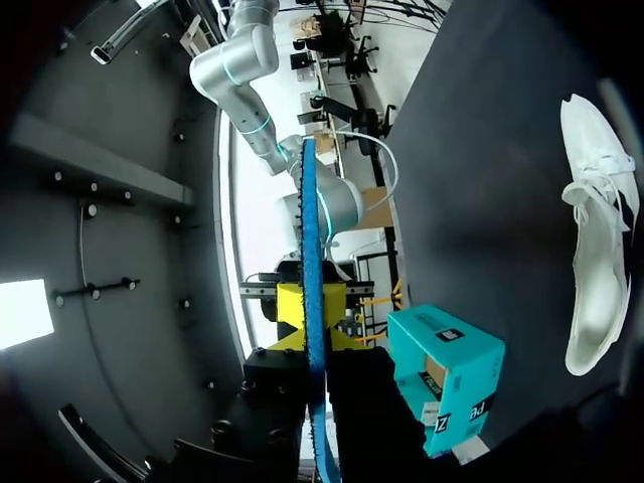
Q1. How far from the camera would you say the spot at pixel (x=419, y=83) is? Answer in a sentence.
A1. Judging by eye, the spot at pixel (x=419, y=83) is 0.42 m from the camera.

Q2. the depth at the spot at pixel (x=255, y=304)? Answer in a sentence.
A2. The picture puts the spot at pixel (x=255, y=304) at a depth of 3.26 m.

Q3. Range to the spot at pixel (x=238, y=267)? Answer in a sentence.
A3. The camera sees the spot at pixel (x=238, y=267) at a depth of 3.26 m.

